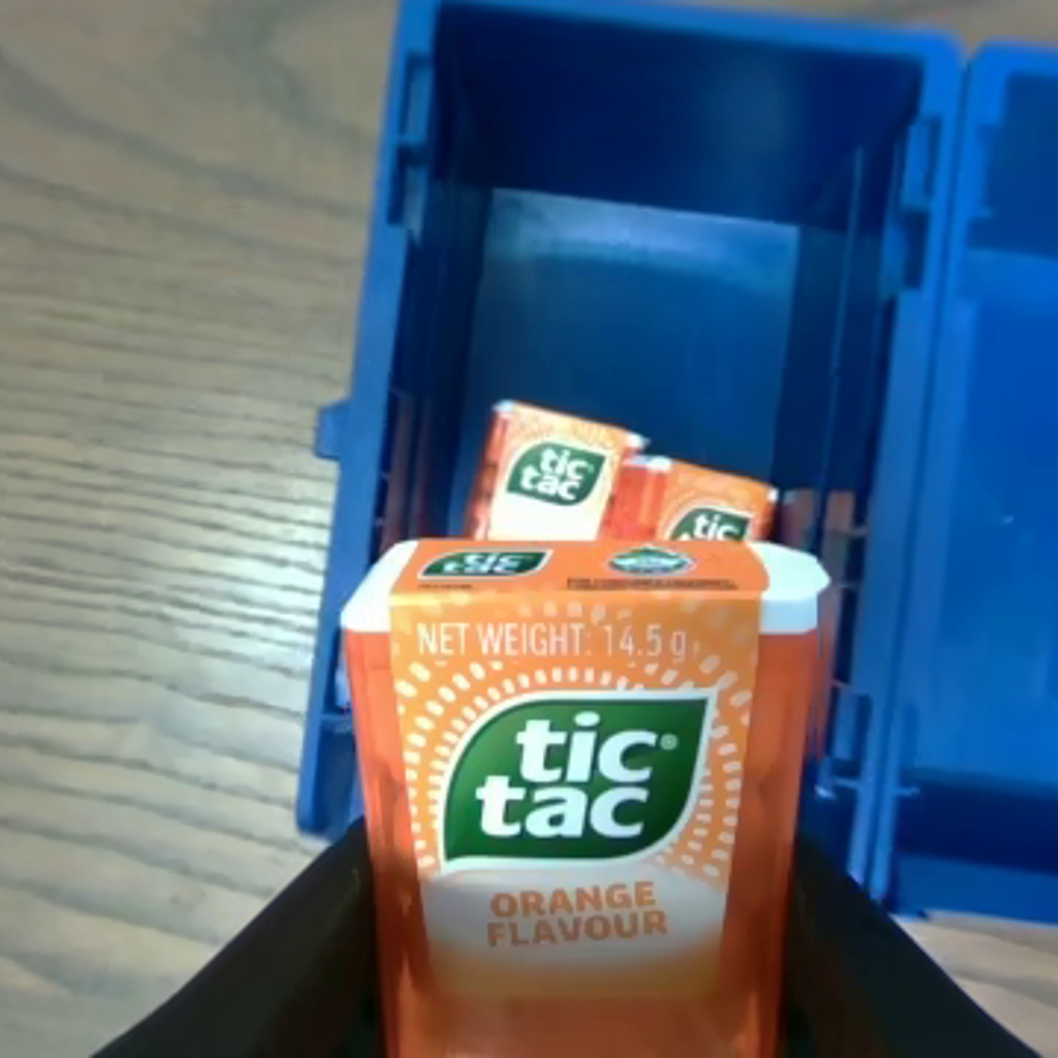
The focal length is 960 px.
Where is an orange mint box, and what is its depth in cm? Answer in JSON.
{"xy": [586, 671], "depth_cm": 7.5}
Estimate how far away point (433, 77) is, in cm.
16.7
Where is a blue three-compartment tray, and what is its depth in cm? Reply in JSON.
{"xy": [1056, 298], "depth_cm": 24.2}
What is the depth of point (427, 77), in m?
0.17
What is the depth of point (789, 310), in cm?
24.4
